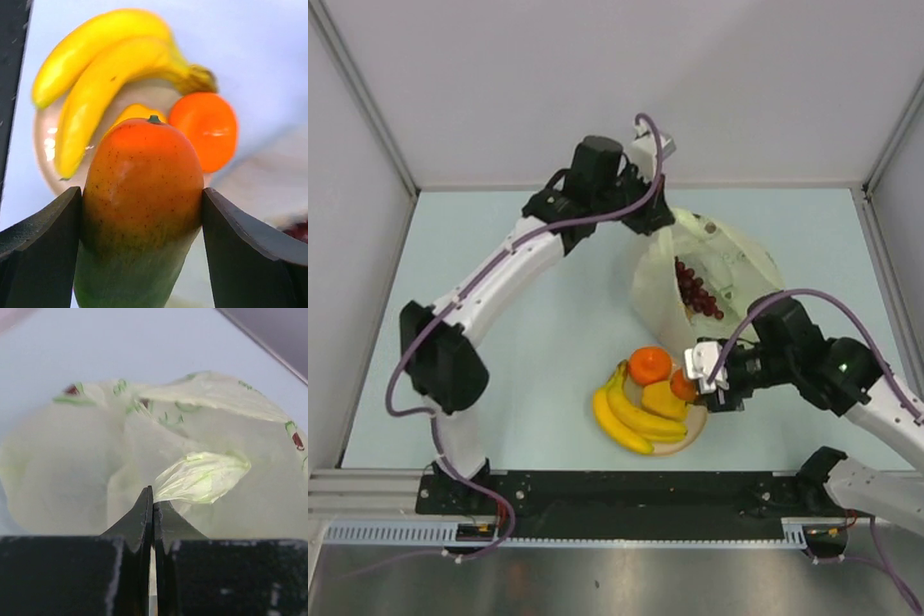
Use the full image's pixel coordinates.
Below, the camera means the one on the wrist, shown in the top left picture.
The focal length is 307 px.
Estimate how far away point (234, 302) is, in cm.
9.5
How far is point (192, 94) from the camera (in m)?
0.307
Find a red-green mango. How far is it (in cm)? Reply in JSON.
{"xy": [141, 204], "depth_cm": 11.7}
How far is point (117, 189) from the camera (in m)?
0.119
